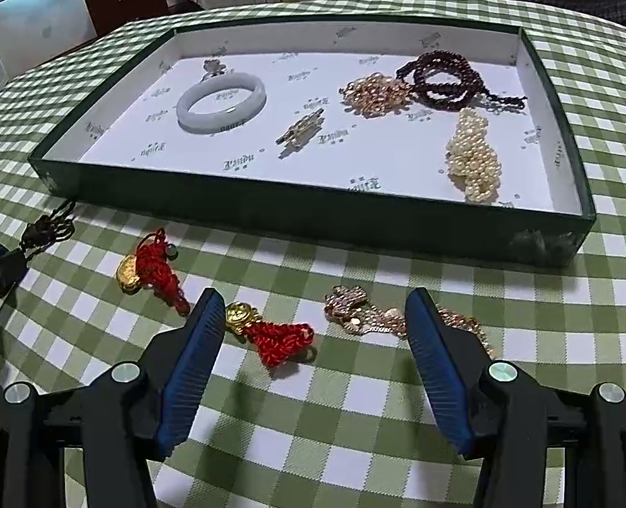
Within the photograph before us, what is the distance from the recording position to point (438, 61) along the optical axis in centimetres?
26.5

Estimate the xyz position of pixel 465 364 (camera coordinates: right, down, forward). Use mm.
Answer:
(35, 27, 83)

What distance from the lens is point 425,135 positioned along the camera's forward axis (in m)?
0.222

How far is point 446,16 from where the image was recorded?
15.27 inches

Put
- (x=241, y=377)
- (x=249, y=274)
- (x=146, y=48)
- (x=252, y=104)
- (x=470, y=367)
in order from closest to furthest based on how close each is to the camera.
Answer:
(x=470, y=367), (x=241, y=377), (x=249, y=274), (x=252, y=104), (x=146, y=48)

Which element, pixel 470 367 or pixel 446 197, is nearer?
pixel 470 367

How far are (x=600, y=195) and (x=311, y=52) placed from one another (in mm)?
262

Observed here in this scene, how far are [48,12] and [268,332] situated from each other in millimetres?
2676

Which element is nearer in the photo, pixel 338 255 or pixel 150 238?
pixel 338 255

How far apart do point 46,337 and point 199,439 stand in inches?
4.11

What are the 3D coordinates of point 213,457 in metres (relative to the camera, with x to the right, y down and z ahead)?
(-0.037, 0.078, 0.129)

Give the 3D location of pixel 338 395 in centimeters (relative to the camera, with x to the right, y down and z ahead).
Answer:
(0.9, 5.4, 14.1)

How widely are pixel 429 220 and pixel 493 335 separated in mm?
55

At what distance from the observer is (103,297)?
0.180 metres

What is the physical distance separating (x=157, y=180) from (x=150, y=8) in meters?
2.163

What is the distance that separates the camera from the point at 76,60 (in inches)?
17.34

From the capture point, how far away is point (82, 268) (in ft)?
0.637

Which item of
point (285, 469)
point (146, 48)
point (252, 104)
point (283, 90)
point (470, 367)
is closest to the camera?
point (470, 367)

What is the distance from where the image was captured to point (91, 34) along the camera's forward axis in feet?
6.242

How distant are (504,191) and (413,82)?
0.404ft

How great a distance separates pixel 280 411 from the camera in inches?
5.48

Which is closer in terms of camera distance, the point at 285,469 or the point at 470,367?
the point at 470,367

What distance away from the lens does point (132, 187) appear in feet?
0.640
